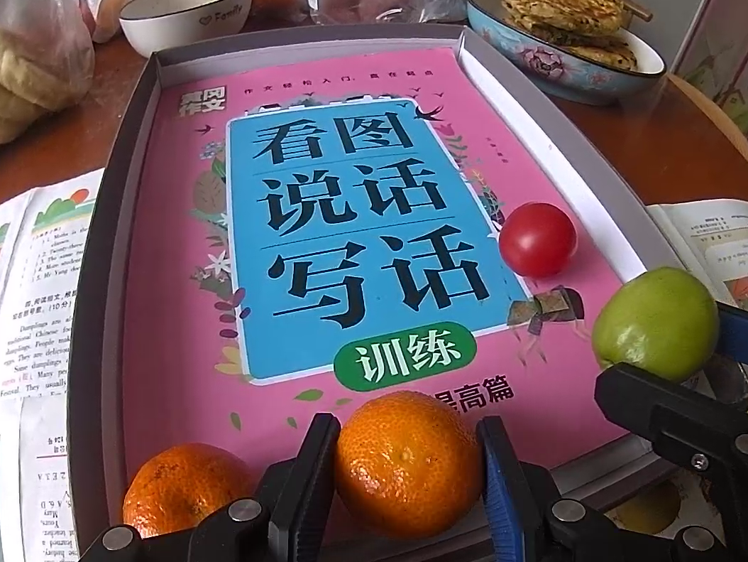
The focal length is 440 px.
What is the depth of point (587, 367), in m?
0.160
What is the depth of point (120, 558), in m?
0.057
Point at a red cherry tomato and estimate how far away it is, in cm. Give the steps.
Position in the image: (536, 236)
Edges: (537, 202), (537, 277)
Span in the image = 277 - 202 = 75 px
True span: about 3.0 cm
Depth = focal length * true span / span in the image = 440 * 3.0 / 75 = 17.6 cm
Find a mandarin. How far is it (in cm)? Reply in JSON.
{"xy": [407, 461], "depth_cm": 9.7}
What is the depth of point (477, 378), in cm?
15.3
